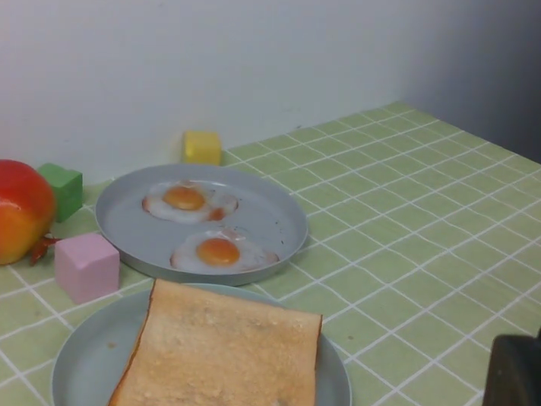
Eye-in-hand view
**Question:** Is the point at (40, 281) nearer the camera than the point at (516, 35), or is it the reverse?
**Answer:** the point at (40, 281)

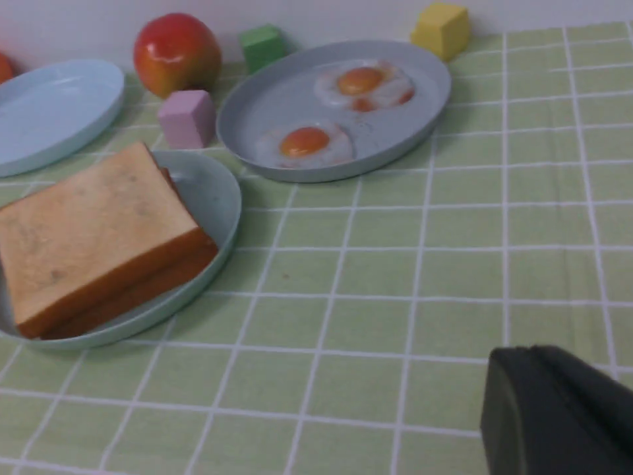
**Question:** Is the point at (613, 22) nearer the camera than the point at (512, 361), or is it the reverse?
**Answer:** the point at (512, 361)

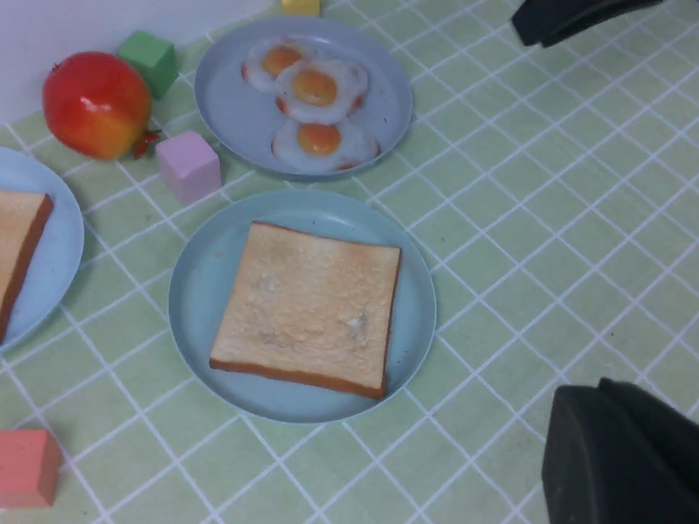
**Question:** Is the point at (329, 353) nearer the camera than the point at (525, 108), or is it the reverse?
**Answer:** the point at (329, 353)

